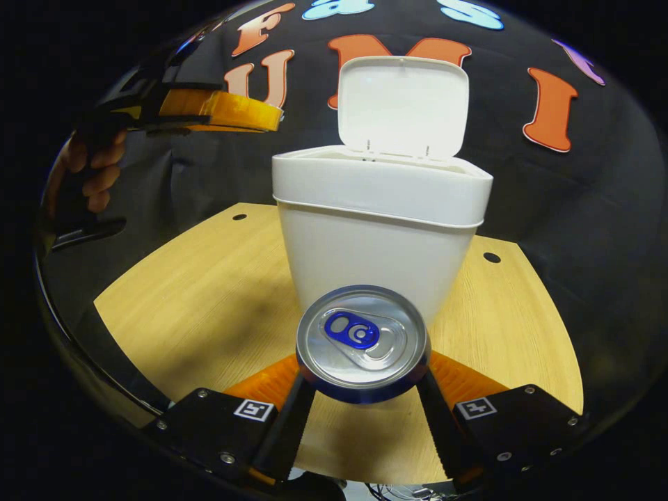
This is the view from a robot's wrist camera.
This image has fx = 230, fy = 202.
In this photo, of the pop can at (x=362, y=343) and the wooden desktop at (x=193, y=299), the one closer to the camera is the pop can.
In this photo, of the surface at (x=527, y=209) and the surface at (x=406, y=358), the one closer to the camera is the surface at (x=406, y=358).
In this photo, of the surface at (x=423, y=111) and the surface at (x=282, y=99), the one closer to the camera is the surface at (x=423, y=111).
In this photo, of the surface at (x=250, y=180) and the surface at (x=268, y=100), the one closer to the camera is the surface at (x=268, y=100).
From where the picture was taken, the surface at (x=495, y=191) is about 0.482 m away.
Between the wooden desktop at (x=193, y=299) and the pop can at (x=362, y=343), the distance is 0.457 m.
